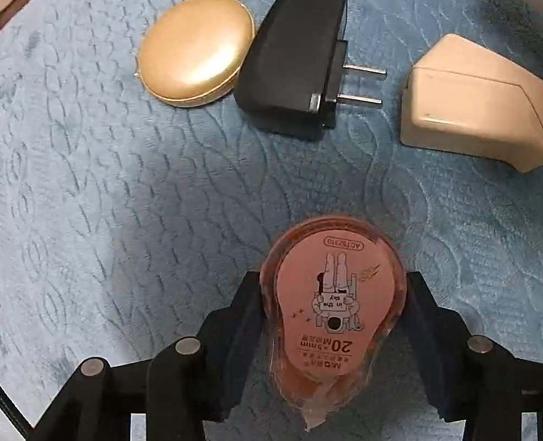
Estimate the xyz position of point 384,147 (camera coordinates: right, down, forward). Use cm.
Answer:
(4.2, -2.7, 12.0)

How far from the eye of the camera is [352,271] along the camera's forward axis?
101 mm

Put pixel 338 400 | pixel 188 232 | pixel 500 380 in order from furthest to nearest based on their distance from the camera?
pixel 188 232 → pixel 338 400 → pixel 500 380

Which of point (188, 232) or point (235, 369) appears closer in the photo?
point (235, 369)

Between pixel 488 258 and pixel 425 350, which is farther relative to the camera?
pixel 488 258

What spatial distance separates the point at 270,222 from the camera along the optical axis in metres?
0.13

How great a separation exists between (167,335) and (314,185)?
8.7cm

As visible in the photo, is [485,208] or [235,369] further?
[485,208]

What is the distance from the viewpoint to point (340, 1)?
4.15 inches

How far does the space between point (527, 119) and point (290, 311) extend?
4.14 inches

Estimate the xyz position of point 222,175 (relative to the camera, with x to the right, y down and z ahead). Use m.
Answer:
(-0.020, -0.017, 0.131)

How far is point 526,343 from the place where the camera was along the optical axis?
10.4cm

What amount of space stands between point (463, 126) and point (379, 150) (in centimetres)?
3.5

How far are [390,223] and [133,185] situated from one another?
0.11 metres

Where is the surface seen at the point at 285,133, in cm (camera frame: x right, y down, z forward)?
(0.5, -3.3, 12.5)

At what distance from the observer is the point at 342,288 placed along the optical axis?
0.10m

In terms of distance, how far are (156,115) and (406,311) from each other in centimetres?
12.7

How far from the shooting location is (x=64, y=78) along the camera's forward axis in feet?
0.50

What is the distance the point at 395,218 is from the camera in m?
0.12

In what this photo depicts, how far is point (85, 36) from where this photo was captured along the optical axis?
15.3cm

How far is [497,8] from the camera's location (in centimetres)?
11.3

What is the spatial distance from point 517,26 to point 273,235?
153 mm

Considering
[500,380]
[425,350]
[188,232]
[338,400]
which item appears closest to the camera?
[500,380]
